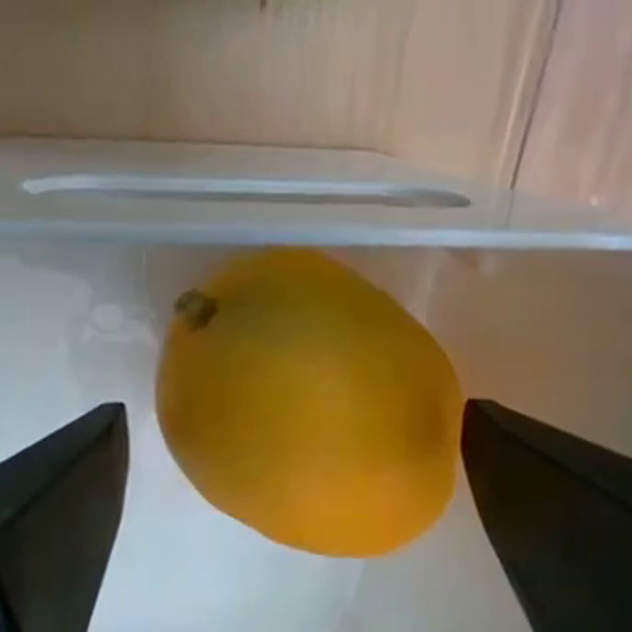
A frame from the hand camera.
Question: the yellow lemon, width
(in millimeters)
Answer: Maybe 62 mm.

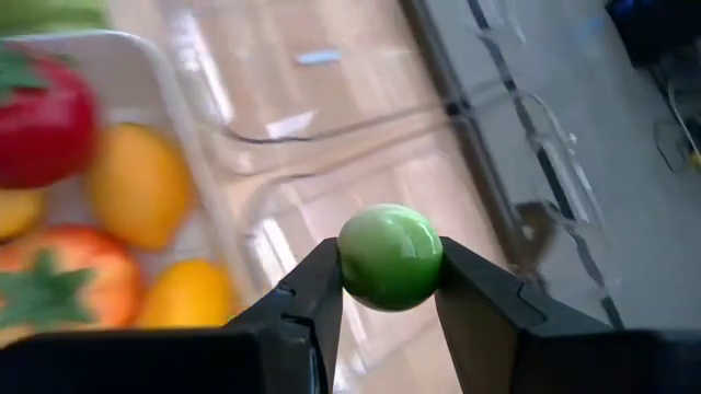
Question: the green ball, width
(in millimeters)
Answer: Maybe 27 mm.

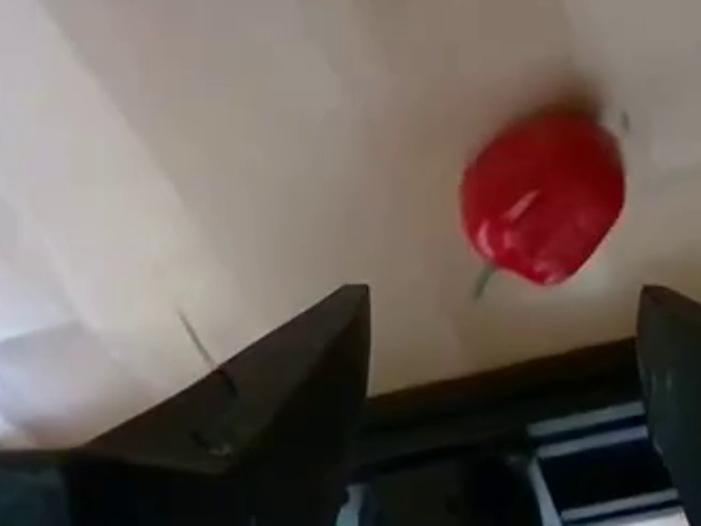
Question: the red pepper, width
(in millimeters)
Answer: Maybe 34 mm.

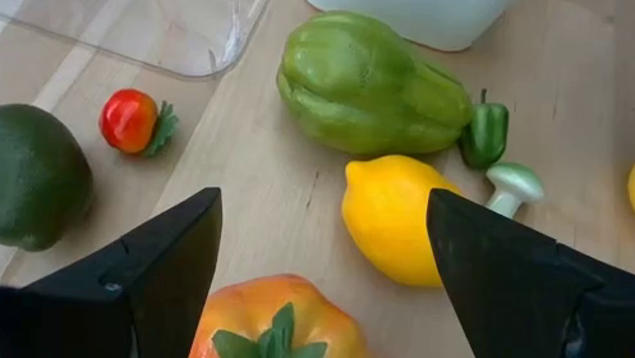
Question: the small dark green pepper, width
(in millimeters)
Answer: Maybe 22 mm.

